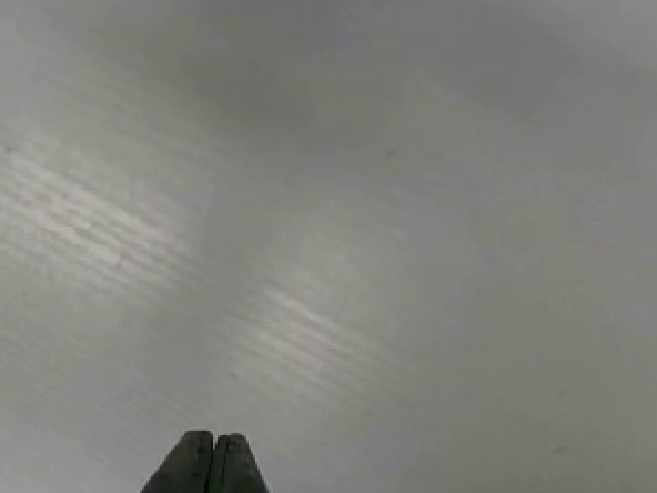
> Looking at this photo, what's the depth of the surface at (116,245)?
around 29.1 centimetres
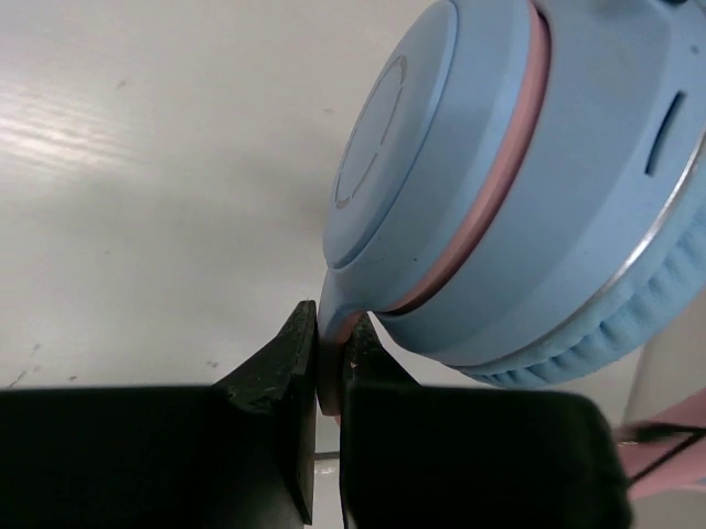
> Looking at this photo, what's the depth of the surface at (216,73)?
around 31.3 centimetres
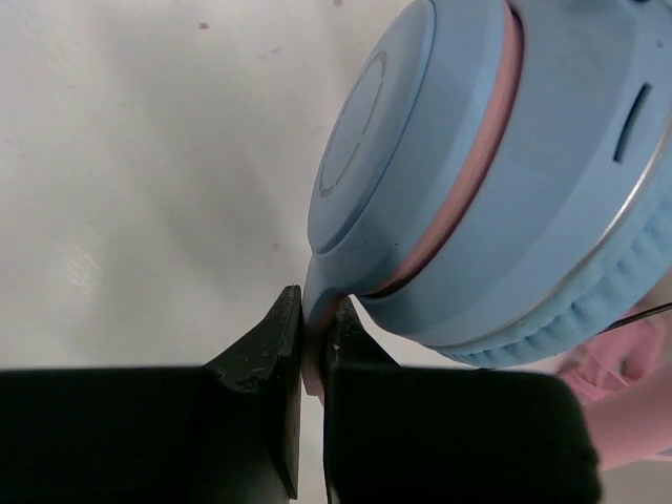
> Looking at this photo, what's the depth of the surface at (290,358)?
around 8.8 centimetres
